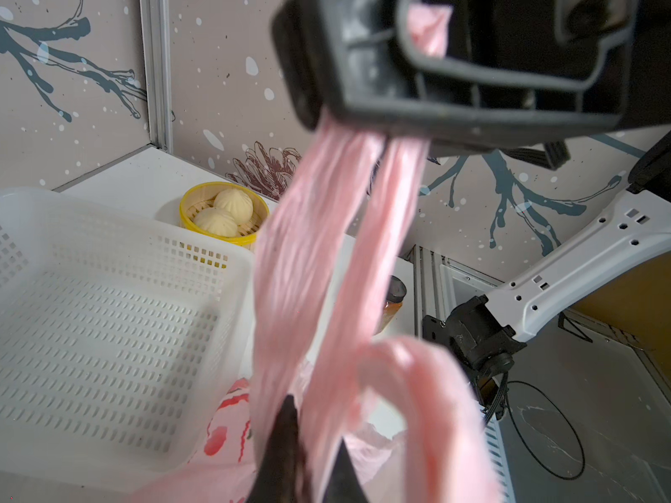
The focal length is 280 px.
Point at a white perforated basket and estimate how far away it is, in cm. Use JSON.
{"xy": [77, 320], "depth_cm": 36.9}
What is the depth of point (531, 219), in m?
0.613
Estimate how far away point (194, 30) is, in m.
0.607
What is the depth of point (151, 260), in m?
0.398
